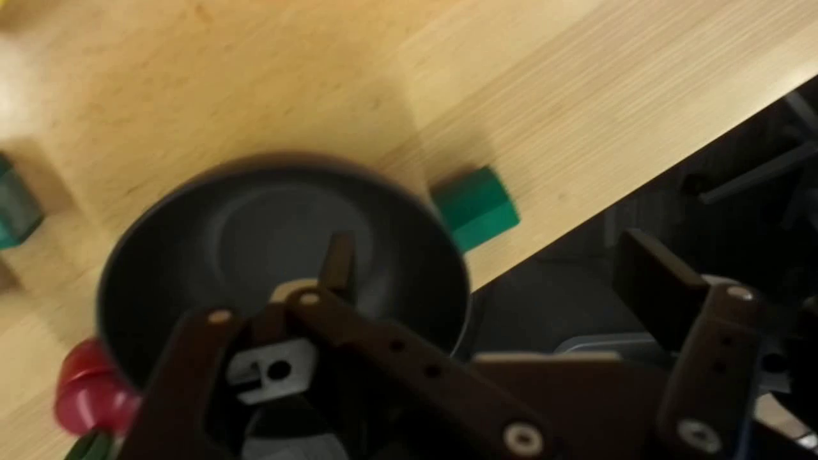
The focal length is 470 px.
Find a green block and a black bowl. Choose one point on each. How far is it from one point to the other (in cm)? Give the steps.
Green block: pixel (473, 202), depth ≈ 25.4 cm
Black bowl: pixel (231, 238), depth ≈ 26.4 cm
Difference in the image plane ≈ 13.6 cm
Depth difference = 26.4 - 25.4 = 1.0 cm
Straight-line distance = √(difference in the image plane² + depth difference²) = √(13.6² + 1.0²) = 13.6 cm
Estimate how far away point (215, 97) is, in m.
0.226
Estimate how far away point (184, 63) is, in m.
0.215
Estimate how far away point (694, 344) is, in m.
0.088
